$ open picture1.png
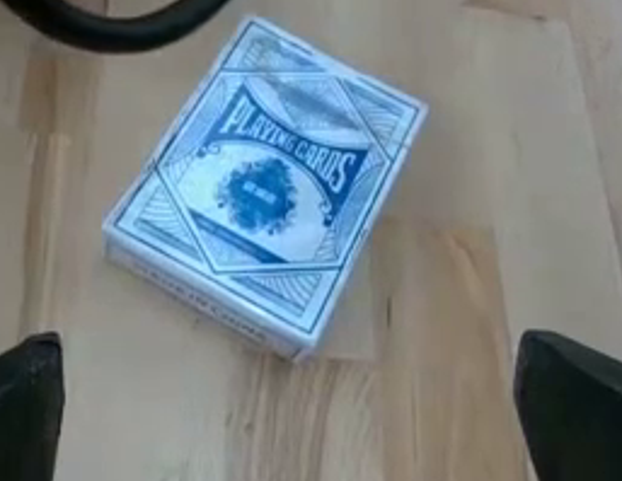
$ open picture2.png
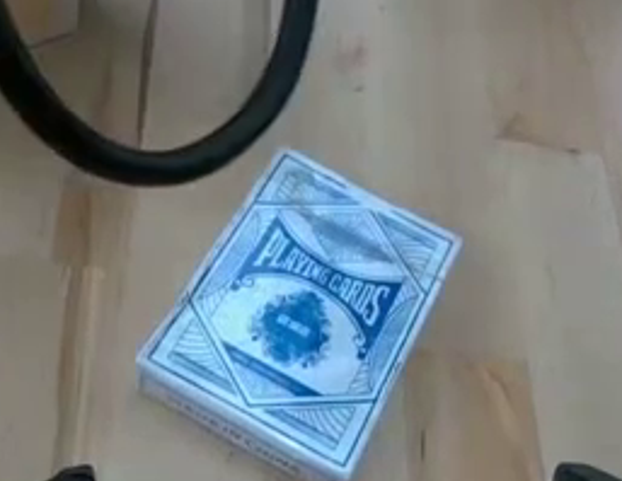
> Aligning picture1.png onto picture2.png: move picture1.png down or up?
down
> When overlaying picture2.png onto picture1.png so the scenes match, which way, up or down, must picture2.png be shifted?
up
